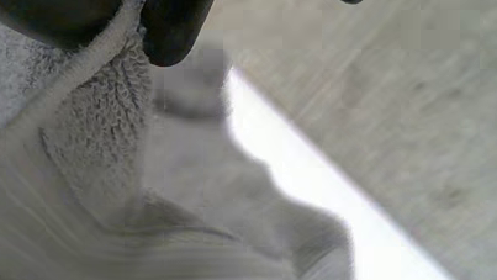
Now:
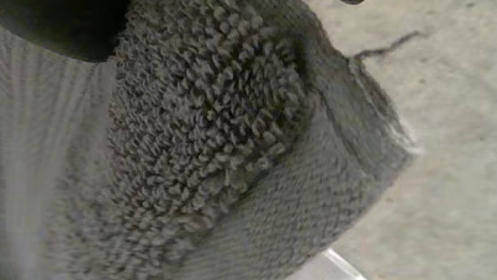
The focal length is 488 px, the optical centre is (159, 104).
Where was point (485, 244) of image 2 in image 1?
out of view
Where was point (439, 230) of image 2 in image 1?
out of view
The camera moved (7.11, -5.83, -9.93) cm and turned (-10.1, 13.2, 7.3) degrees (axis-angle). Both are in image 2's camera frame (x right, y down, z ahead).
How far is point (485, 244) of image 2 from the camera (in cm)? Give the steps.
In image 1: out of view, so can't triangulate
Depth: about 61.8 cm
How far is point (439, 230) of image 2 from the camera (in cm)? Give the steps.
In image 1: out of view, so can't triangulate
Depth: about 64.1 cm
